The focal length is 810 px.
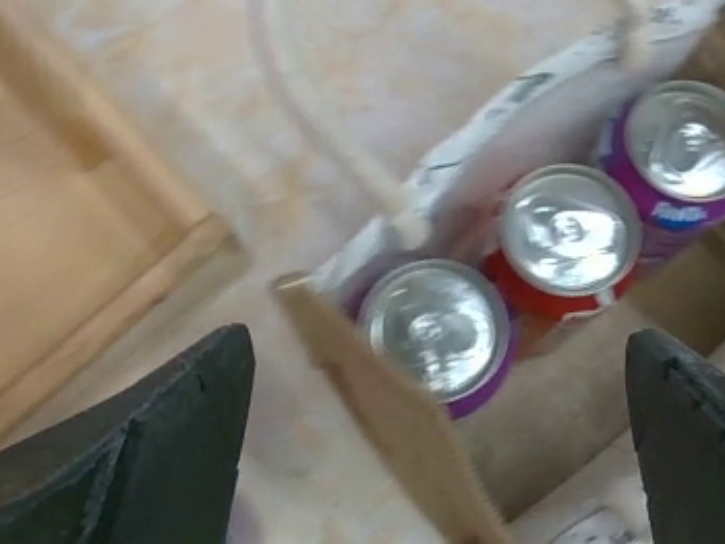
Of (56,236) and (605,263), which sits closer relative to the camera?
(605,263)

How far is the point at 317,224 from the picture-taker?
1.425 ft

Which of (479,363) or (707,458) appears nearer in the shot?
(707,458)

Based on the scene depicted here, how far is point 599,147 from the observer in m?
0.336

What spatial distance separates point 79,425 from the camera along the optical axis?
0.103 m

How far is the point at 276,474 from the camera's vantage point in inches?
15.77

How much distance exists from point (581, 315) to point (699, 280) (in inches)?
5.56

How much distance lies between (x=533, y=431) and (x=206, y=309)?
17.7 cm

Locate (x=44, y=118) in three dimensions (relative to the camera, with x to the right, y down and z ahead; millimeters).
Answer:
(-144, -70, 378)

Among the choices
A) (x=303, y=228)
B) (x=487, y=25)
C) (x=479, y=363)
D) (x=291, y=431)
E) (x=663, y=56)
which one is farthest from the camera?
(x=487, y=25)

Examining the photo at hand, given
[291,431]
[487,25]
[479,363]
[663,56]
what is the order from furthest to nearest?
[487,25], [291,431], [663,56], [479,363]

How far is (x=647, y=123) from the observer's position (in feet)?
1.052

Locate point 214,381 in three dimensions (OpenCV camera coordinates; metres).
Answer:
(-0.023, 0.017, 0.129)

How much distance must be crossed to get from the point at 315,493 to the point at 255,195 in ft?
0.518

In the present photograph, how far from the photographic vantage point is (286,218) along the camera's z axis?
17.15 inches

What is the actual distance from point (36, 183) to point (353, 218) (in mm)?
167

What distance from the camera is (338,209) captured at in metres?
0.436

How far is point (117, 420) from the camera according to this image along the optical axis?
0.339 feet

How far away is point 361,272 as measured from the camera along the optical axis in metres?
0.288

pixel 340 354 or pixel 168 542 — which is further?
pixel 340 354

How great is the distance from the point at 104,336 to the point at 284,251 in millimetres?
104

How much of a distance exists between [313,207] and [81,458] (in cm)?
35.0

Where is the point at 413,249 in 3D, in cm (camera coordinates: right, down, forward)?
(1.9, -0.8, 29.0)
